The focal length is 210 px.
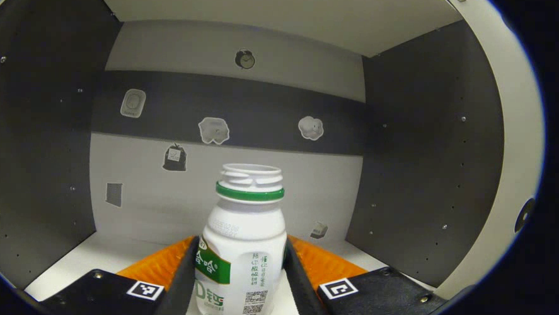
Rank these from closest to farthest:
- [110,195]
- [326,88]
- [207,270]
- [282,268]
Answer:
[207,270] < [282,268] < [110,195] < [326,88]

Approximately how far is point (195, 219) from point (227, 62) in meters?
0.287

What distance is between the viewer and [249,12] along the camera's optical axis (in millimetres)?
236

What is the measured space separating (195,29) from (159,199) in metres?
0.321

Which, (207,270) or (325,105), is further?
(325,105)

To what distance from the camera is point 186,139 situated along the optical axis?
0.267 m

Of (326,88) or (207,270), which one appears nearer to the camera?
(207,270)

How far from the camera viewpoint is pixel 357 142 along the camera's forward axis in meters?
0.363

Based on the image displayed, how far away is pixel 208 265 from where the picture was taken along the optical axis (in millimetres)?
98

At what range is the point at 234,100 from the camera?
0.930 feet

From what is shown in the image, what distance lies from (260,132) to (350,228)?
0.974ft

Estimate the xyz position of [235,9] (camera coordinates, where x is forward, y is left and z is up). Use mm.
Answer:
(224, 54, 255)

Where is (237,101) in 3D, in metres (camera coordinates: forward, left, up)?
(0.285, 0.061, 0.095)

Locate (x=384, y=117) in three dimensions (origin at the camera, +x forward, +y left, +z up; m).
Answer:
(0.325, -0.194, 0.075)

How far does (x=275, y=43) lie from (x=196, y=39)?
0.441ft

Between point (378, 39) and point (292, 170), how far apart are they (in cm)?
30.9

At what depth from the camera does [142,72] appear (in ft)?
0.757

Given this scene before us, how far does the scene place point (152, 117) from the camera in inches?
9.70

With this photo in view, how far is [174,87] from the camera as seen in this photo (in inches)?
9.92

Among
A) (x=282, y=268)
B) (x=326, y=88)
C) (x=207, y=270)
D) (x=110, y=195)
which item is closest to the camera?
(x=207, y=270)

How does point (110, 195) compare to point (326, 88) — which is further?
point (326, 88)

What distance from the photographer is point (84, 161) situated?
0.666ft

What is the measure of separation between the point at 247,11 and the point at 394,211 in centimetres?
42.8
